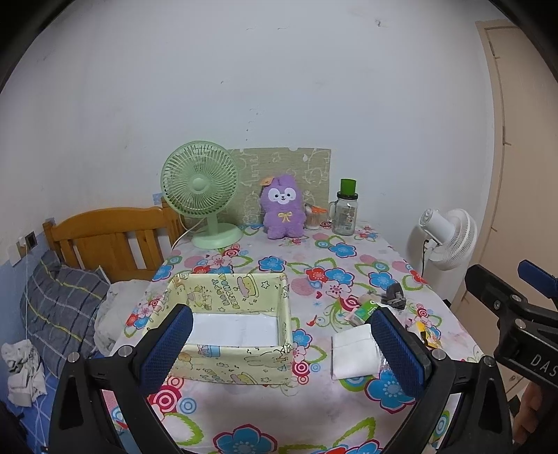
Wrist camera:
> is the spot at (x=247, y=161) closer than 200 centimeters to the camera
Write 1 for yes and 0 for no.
1
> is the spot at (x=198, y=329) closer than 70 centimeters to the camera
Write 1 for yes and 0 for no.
1
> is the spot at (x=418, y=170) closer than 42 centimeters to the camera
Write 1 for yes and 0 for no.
0
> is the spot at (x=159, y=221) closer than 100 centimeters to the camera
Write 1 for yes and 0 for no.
1
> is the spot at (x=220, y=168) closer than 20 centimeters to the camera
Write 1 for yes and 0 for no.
0
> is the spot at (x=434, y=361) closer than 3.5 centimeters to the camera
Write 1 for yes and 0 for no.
0
